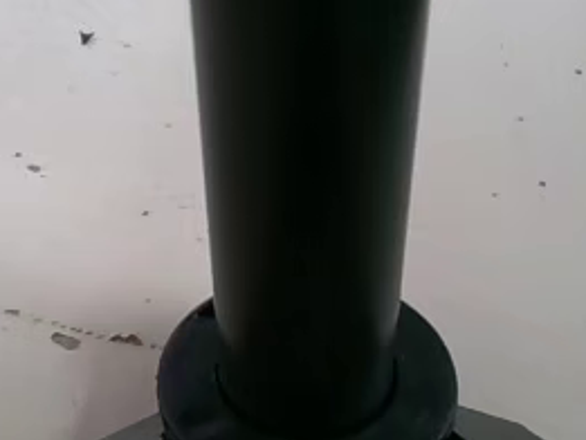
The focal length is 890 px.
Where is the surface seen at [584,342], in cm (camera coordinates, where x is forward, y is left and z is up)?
(12.5, -4.0, -1.7)

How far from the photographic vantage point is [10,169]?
139 mm

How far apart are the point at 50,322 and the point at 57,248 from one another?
14 mm

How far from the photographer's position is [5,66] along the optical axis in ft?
0.532

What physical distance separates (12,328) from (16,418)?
0.015 meters

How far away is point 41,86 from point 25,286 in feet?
0.163

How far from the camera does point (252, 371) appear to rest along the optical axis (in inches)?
2.92

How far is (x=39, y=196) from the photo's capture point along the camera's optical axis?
135 mm

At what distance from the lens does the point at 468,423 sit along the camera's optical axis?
0.083 meters

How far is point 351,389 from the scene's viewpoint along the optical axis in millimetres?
75

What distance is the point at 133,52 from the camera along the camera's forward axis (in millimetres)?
168

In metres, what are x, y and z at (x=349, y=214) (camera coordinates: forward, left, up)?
(0.066, -0.004, 0.000)

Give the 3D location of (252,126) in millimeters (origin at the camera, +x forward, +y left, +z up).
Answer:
(63, 3, 6)

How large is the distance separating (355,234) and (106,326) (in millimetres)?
60

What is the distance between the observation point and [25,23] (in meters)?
0.173

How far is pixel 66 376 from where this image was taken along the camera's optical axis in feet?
0.363

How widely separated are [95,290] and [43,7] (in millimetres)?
78
